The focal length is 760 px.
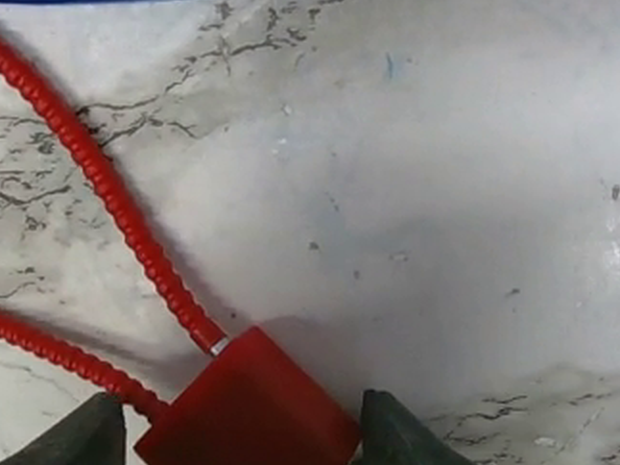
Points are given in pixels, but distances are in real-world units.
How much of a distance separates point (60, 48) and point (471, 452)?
0.111 m

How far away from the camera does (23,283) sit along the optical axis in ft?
0.521

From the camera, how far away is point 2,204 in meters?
0.154

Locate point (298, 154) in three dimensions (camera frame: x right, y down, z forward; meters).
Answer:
(-0.002, -0.014, 0.139)

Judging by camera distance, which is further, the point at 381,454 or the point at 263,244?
the point at 263,244

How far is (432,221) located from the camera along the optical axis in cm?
13.8

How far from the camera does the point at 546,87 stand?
12.7 centimetres

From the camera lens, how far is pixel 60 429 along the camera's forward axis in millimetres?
116

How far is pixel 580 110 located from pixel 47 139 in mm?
98

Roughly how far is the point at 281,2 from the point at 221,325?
62mm

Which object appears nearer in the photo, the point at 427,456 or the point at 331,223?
the point at 427,456

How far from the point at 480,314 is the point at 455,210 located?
2.0 cm

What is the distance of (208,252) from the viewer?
0.148 m

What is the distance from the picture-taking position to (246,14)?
5.25 inches

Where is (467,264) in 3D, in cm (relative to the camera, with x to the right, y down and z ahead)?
(2.8, 0.6, 13.8)

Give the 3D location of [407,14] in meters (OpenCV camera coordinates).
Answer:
(0.016, -0.035, 0.128)

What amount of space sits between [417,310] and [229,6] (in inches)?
2.52

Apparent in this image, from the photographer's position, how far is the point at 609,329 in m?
0.137

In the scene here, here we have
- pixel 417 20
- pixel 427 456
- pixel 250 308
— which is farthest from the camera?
pixel 250 308

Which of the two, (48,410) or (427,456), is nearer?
(427,456)

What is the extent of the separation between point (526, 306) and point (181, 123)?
0.072 meters

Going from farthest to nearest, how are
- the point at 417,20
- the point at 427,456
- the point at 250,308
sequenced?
the point at 250,308 → the point at 417,20 → the point at 427,456

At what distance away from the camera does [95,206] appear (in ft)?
0.492
